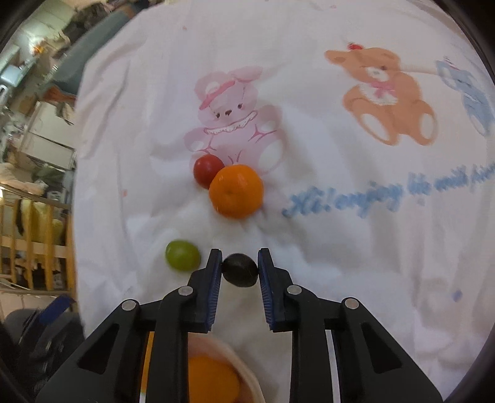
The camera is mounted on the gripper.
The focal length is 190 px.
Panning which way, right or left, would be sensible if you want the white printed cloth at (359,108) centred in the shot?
right
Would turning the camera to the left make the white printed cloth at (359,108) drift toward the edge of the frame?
yes
